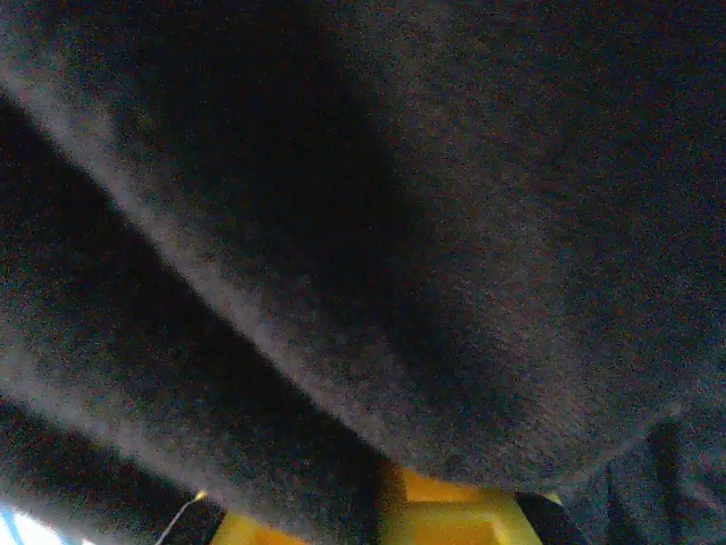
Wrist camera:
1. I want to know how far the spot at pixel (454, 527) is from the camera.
~59 millimeters
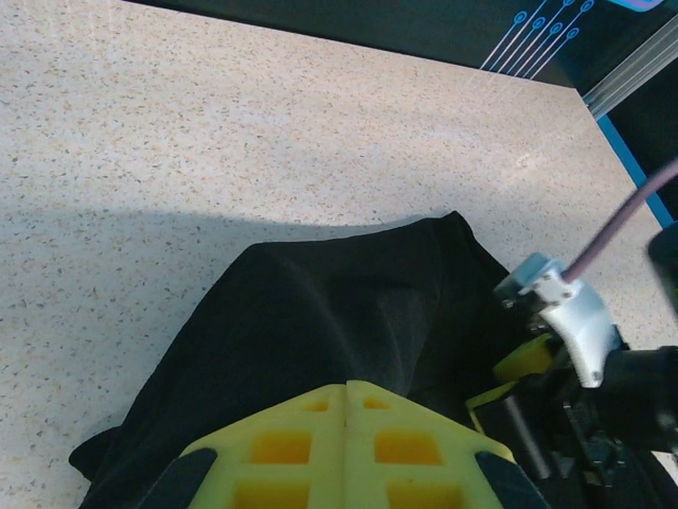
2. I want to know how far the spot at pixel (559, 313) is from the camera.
~244 millimeters
